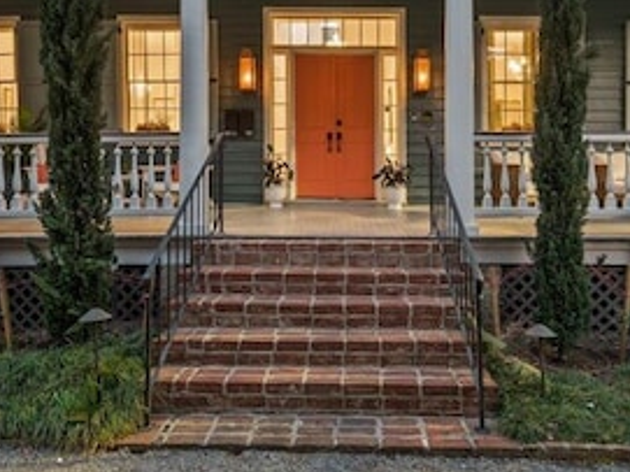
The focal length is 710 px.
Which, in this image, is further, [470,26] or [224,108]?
[224,108]

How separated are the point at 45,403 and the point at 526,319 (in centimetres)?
372

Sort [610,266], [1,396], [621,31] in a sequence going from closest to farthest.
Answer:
1. [1,396]
2. [610,266]
3. [621,31]

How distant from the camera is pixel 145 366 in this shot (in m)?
4.33

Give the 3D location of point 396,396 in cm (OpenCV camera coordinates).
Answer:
(49, 95, 433)

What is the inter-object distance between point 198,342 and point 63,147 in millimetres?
1620

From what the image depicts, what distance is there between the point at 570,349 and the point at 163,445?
9.56 feet

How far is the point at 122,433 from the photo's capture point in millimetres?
4060

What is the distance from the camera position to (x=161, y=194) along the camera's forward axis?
650 centimetres

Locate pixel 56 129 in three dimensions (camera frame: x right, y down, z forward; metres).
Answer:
(-1.76, -0.74, 4.83)

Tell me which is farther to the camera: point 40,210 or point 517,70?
point 517,70

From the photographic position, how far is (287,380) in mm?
4412

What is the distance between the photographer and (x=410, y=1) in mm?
8739

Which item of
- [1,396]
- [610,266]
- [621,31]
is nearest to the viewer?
[1,396]

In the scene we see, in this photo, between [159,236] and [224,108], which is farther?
[224,108]

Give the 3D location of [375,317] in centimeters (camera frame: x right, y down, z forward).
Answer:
(43, 56, 501)

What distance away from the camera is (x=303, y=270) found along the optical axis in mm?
5421

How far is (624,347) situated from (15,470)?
407 cm

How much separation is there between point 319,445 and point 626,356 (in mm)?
2593

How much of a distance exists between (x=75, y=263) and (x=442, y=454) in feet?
9.01

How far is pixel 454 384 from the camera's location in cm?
433

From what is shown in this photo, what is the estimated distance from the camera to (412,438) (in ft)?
13.1

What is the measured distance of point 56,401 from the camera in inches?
165
